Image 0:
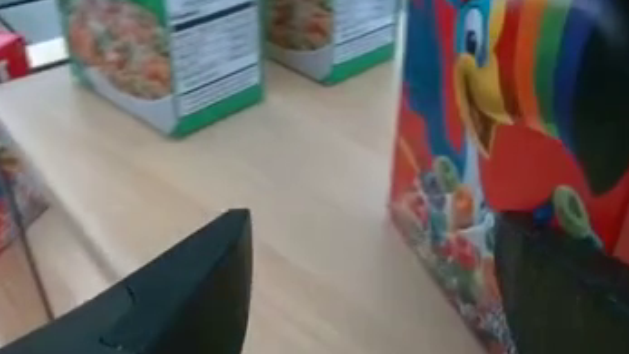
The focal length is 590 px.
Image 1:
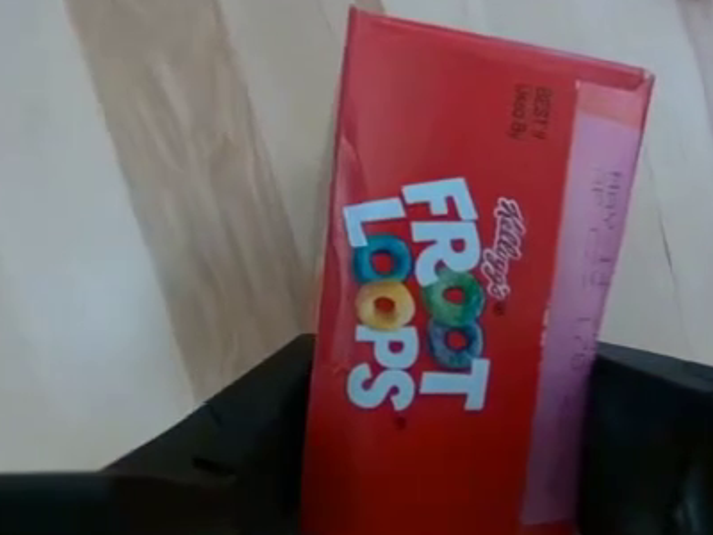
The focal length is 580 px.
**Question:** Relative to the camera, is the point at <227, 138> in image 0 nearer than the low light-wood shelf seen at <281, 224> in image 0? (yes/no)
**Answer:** No.

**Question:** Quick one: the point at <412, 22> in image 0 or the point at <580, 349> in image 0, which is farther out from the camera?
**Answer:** point at <412, 22> in image 0

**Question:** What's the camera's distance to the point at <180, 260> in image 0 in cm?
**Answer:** 8.3

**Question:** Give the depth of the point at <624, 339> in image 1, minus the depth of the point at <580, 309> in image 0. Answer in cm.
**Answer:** 14.4

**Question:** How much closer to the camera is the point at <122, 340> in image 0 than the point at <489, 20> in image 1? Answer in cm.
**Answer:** 14.4

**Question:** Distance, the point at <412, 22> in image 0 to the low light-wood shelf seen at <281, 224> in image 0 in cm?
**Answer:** 6.7

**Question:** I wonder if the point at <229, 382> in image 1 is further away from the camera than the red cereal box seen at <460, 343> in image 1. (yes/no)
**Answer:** Yes.

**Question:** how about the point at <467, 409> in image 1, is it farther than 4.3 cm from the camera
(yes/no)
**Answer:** Yes.

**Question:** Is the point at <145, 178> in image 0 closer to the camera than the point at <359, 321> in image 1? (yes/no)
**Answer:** No.

